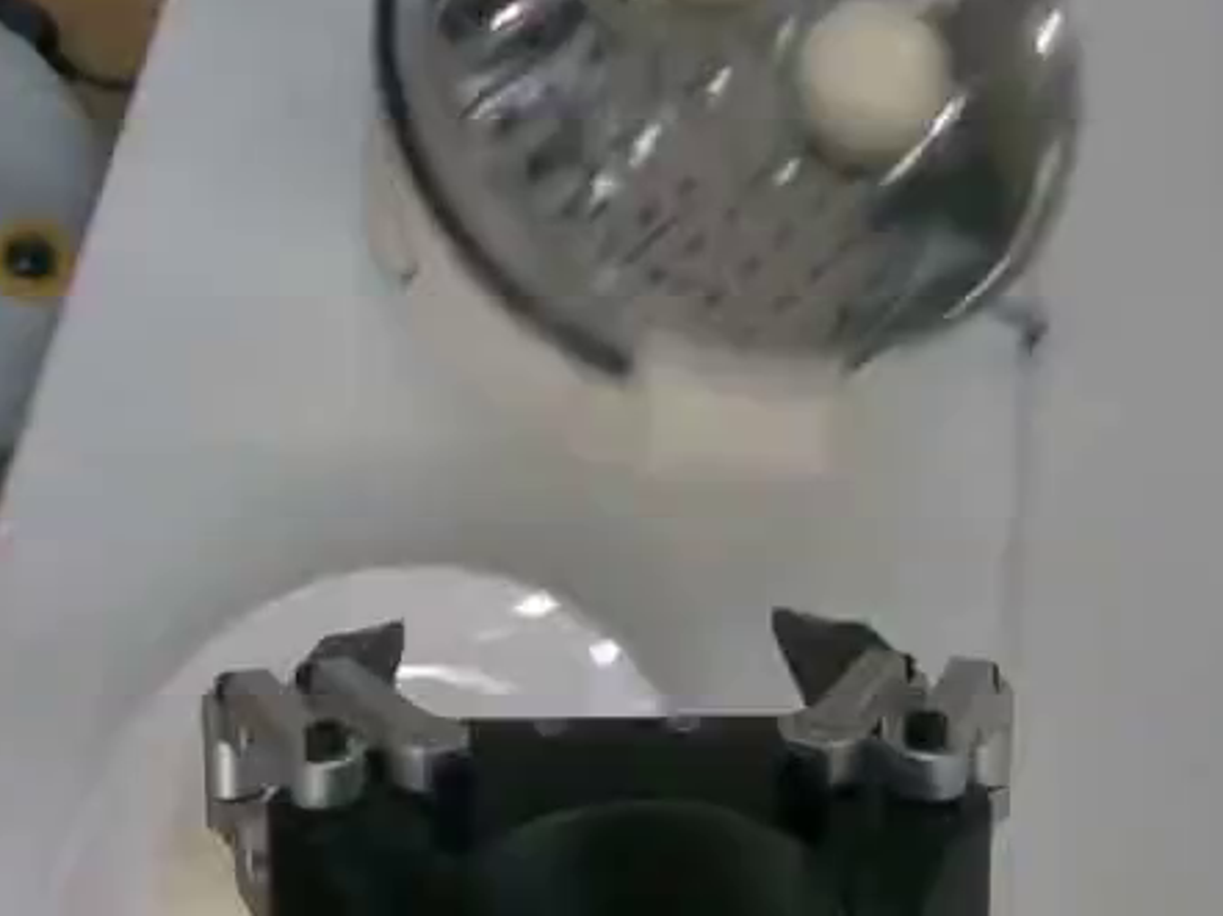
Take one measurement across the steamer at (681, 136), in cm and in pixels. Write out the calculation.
True size ≈ 28.3 cm
Endpoints: (397, 136), (1077, 136)
Apparent size = 1077 - 397 = 680 px
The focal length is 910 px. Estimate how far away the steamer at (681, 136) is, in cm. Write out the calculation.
Distance from the camera = focal length × true size / apparent size = 910 × 28.3 / 680 = 37.9 cm
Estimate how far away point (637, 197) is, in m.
0.395
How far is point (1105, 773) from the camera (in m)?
0.525
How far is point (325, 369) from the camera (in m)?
0.488
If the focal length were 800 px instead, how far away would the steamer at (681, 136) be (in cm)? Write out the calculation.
Distance from the camera = focal length × true size / apparent size = 800 × 28.3 / 680 = 33.3 cm
